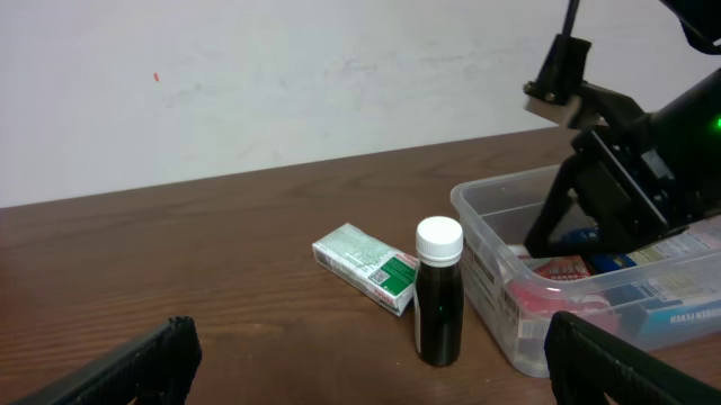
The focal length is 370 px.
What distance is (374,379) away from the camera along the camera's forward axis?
0.879 ft

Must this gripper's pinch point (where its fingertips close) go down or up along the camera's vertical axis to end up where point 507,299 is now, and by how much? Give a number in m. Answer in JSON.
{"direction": "down", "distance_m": 0.030}

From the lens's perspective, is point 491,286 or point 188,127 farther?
point 188,127

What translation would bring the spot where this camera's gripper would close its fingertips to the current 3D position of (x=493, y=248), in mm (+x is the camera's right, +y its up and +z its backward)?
(87, 4, -148)

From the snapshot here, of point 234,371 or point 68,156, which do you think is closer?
point 234,371

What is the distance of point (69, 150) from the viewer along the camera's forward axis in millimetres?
557

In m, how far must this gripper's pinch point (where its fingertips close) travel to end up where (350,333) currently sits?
0.22

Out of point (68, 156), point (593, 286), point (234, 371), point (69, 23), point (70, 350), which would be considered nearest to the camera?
point (593, 286)

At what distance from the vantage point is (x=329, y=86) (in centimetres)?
56.4

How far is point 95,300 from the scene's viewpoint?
373 mm

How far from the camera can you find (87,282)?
1.313ft

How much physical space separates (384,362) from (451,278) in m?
0.10

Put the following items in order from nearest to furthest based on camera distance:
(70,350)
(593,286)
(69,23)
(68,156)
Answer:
(593,286) → (70,350) → (69,23) → (68,156)

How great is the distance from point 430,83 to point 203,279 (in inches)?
17.14

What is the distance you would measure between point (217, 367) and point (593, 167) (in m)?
0.30

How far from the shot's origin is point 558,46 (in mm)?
222

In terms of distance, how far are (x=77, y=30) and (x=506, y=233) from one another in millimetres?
596

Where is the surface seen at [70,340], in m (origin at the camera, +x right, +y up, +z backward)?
(-0.267, -0.125, -0.329)

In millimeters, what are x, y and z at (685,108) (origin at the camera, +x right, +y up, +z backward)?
(158, 47, -178)

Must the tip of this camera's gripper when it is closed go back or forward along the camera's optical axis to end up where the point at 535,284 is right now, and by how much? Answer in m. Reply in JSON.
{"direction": "forward", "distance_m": 0.115}

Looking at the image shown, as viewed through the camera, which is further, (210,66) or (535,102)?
(210,66)

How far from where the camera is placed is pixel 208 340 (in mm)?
314

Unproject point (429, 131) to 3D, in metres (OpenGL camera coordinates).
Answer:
(0.112, 0.123, -0.623)

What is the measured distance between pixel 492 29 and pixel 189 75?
0.46m

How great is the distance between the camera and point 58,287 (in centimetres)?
39.8

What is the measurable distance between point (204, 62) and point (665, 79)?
2.521 ft

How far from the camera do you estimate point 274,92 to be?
1.830ft
